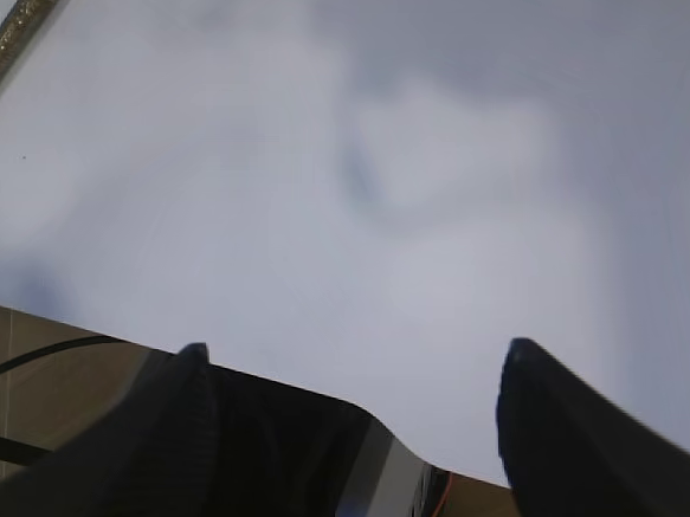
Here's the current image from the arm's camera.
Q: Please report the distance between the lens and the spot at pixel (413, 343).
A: It's about 32.2 centimeters away.
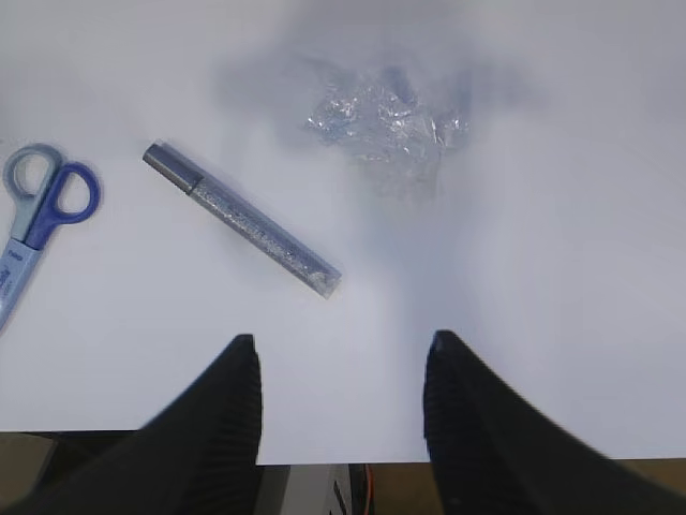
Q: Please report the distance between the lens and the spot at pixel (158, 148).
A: It's about 29.4 centimeters away.
